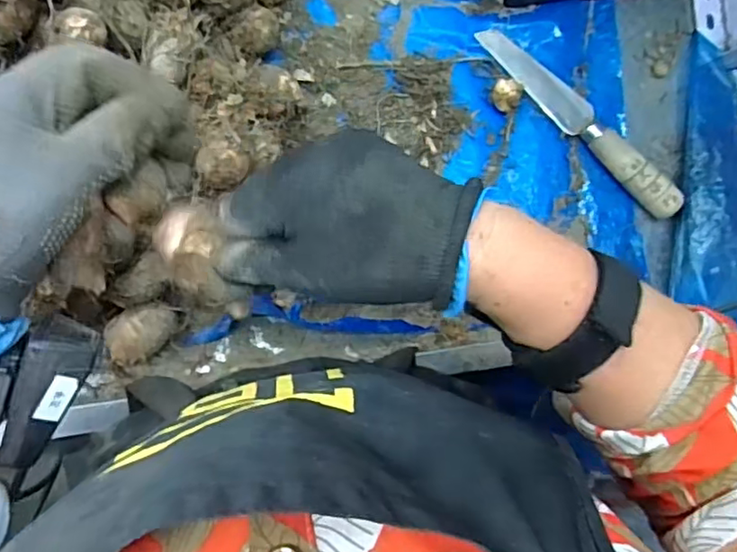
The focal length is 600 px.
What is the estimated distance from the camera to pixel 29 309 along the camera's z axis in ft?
1.158

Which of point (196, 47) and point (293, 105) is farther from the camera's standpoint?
point (293, 105)

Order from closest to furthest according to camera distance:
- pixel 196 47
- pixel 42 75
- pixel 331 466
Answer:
pixel 331 466 → pixel 42 75 → pixel 196 47

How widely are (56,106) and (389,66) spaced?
0.906 ft

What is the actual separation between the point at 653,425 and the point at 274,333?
273 mm

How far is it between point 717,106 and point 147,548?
529 millimetres

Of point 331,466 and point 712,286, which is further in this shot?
point 712,286

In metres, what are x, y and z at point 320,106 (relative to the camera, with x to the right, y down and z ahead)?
(-0.036, -0.129, 0.459)

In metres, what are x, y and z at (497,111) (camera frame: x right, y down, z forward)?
(0.102, -0.131, 0.480)

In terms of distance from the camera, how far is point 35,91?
245 millimetres

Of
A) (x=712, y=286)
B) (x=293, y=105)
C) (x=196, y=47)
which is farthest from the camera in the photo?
(x=712, y=286)

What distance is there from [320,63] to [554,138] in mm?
195

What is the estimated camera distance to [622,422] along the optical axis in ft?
0.897

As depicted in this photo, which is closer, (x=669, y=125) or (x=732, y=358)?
(x=732, y=358)

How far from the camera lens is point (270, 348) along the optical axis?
45.2 cm

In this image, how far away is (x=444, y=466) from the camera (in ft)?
0.700

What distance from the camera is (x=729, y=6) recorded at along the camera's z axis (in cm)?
51.9

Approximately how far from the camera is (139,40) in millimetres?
379

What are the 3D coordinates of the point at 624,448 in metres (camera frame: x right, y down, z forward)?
(0.117, 0.079, 0.277)

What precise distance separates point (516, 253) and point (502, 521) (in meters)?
0.106

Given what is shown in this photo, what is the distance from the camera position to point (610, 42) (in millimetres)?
496

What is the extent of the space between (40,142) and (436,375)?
0.967 ft

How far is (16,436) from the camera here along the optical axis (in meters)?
0.277
